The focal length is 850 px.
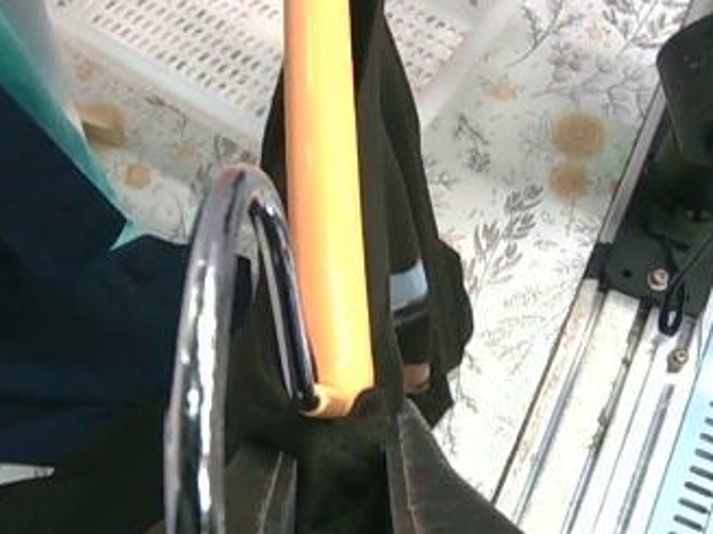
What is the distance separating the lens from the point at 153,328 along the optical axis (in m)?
0.535

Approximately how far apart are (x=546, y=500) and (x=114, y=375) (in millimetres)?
278

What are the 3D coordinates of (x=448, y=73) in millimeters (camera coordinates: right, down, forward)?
(58, -123, 545)

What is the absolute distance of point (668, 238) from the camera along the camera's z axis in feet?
1.899

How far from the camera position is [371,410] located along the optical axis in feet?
0.393

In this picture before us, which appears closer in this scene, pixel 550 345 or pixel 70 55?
pixel 550 345

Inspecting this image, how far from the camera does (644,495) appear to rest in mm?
519

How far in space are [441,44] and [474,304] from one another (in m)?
0.219

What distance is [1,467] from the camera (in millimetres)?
528

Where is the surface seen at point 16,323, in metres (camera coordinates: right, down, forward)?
(-0.209, 0.035, 0.518)

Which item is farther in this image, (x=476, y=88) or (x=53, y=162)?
(x=476, y=88)

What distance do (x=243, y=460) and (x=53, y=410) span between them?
17.85 inches

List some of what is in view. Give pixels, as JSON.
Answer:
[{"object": "silver hook", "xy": [210, 338]}]

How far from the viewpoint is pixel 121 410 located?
52.1cm

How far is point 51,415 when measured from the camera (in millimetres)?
523

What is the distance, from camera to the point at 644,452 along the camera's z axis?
0.531 m

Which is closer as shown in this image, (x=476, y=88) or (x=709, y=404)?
(x=709, y=404)

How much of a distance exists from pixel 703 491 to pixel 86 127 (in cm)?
49.0
